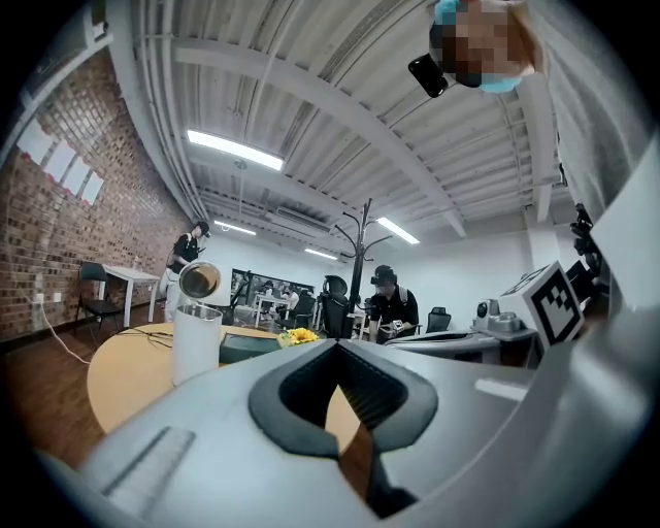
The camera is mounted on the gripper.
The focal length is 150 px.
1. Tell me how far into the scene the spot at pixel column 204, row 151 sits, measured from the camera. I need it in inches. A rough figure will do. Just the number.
68
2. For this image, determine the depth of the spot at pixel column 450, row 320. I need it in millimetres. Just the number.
2451
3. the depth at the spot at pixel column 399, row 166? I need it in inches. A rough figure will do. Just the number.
63
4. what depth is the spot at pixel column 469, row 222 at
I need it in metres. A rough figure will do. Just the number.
2.63
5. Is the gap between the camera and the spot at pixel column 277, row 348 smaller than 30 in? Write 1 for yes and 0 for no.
1
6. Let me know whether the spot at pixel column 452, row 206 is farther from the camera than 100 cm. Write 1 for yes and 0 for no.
1
